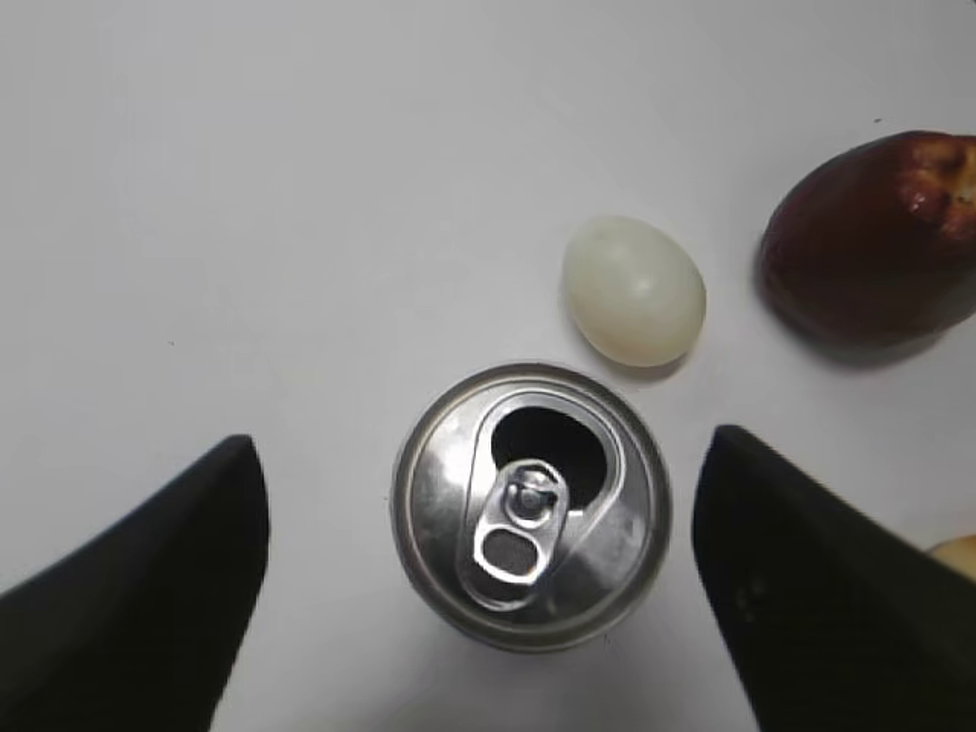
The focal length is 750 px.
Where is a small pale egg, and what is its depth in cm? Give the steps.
Pixel: (633, 292)
Endpoints: (574, 235), (690, 350)
Size in the image = sqrt((690 - 574)^2 + (350 - 235)^2) = 163 px
Physical size: about 5.2 cm
Depth = focal length * physical size / size in the image = 750 * 5.2 / 163 = 23.9 cm
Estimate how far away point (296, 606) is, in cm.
25.4
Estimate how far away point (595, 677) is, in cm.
24.2
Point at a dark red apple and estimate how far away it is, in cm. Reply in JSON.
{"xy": [873, 235], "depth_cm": 21.1}
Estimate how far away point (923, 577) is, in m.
0.078
